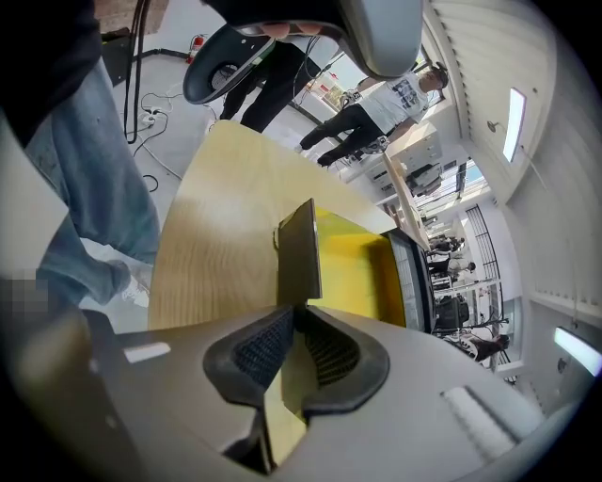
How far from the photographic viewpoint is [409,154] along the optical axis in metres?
4.228

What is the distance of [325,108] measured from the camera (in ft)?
12.040

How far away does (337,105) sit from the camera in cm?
382.2
